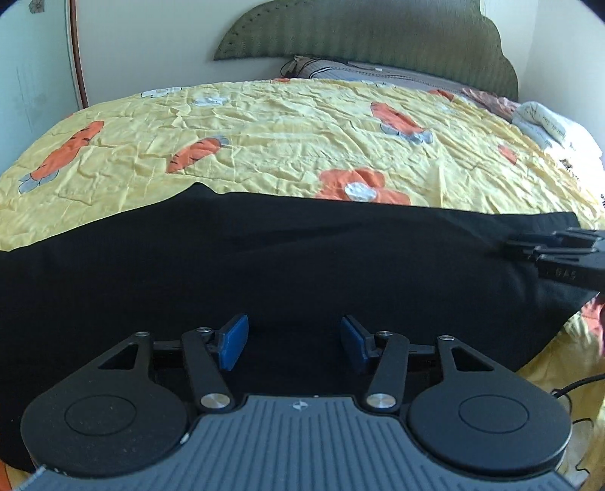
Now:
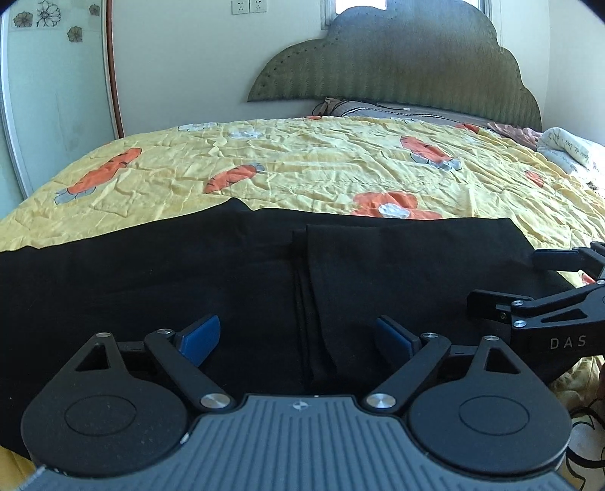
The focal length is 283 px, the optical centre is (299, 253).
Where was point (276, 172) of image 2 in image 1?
[240, 146]
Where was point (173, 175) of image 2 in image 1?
[136, 153]
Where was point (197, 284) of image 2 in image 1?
[166, 284]
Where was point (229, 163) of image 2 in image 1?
[193, 136]
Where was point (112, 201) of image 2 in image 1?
[75, 187]
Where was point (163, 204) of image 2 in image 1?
[127, 188]
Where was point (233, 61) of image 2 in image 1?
[200, 20]
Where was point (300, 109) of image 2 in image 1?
[268, 68]
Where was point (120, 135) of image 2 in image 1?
[84, 103]
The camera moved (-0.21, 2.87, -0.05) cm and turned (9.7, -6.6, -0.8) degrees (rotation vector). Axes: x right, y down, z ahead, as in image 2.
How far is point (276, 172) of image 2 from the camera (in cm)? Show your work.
Match in image 1: (240, 146)
Lens distortion: too large to triangulate
Depth by eye ≈ 36.3 cm
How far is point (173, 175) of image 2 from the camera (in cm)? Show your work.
Match in image 1: (136, 153)
Lens distortion: too large to triangulate
Depth by eye ≈ 36.2 cm
